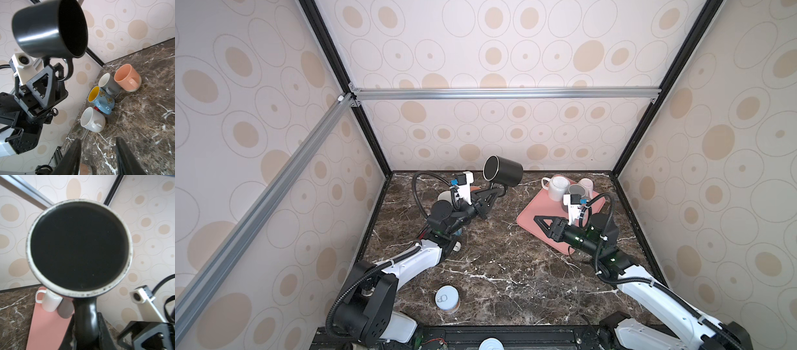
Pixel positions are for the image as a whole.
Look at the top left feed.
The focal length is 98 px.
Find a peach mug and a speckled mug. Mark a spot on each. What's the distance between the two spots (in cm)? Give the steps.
Peach mug: pixel (127, 78), depth ≈ 38.1 cm
Speckled mug: pixel (93, 119), depth ≈ 41.9 cm
Gap in the image plane ≈ 21.3 cm
Depth gap = 41.9 - 38.1 = 3.8 cm
Straight-line distance = sqrt(gap in the image plane^2 + depth gap^2) = sqrt(21.3^2 + 3.8^2) = 21.6 cm
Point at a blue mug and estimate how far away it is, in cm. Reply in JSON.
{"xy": [101, 100], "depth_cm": 44.3}
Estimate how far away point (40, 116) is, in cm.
22.0
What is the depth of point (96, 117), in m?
0.433
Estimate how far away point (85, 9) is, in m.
0.559
